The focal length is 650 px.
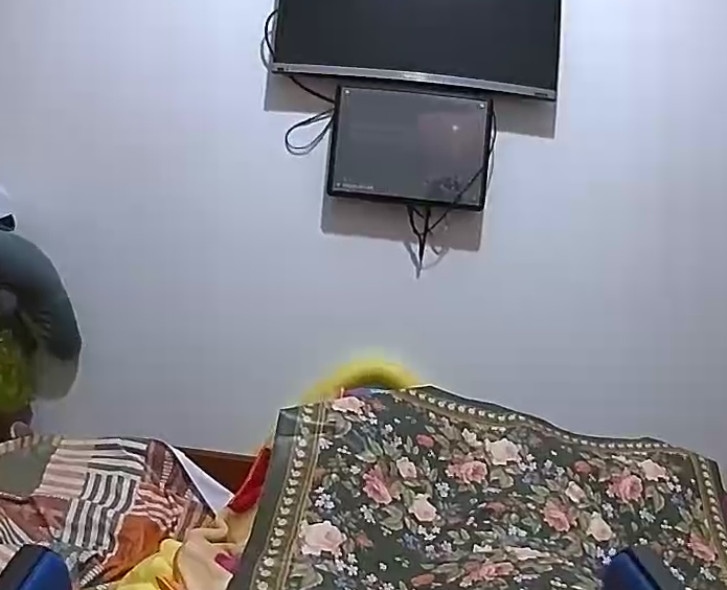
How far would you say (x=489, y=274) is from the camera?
1.667m

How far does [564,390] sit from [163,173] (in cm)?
124.2

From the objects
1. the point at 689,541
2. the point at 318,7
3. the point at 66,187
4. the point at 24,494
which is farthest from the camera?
the point at 66,187

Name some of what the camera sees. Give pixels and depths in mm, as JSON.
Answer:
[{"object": "dark television", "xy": [417, 7], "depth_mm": 1535}, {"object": "flowered cloth", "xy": [441, 534], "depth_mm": 778}]

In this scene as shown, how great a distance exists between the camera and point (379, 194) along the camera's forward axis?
1589 mm

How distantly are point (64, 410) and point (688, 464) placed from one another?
5.463 feet

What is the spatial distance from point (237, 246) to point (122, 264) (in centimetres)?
33.7

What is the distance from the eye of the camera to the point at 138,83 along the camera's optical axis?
1.647m

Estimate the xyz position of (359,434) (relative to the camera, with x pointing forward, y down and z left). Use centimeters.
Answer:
(88.2, 19.4, 0.5)

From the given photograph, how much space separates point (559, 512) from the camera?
32.57 inches

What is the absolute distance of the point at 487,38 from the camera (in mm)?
1534

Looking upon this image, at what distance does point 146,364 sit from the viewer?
5.703ft

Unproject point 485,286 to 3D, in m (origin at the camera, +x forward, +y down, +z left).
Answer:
(1.670, -0.027, -0.321)

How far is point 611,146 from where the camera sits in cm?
160.8

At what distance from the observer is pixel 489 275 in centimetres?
166.7

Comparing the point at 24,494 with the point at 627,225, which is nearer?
the point at 24,494

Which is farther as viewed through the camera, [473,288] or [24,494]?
[473,288]

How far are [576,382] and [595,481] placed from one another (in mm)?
823
